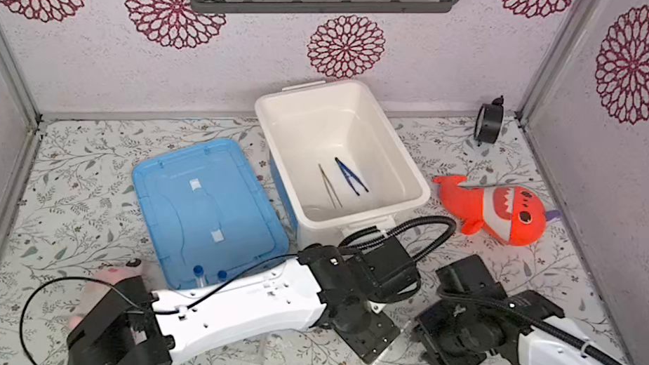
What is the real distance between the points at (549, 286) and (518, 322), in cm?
45.1
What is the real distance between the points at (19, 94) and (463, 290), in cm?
101.7
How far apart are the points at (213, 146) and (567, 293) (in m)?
0.760
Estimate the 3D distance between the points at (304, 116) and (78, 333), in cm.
69.4
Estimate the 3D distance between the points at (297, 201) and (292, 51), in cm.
42.3
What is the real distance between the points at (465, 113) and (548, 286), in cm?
45.1
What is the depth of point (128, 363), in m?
0.452
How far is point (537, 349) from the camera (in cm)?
56.4
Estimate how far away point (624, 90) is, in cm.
97.1
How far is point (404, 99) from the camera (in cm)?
126.4
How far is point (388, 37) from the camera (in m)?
1.131
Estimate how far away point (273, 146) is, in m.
0.954
